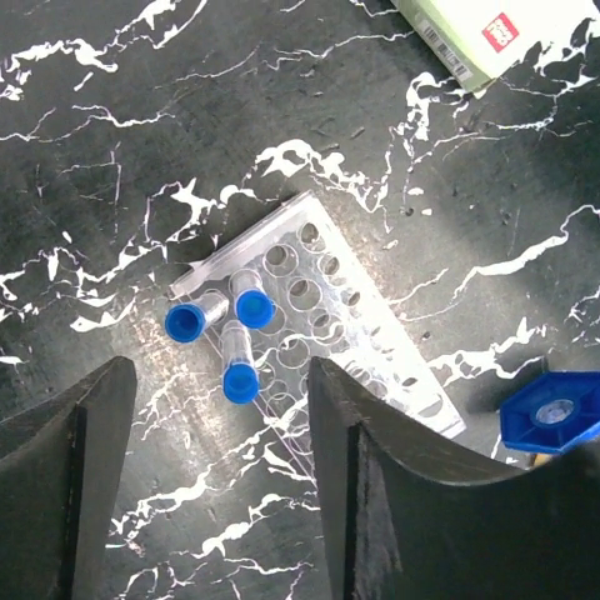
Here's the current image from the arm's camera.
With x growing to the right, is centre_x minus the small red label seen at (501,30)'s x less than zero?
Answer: yes
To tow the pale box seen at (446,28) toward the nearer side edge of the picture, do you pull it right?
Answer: yes
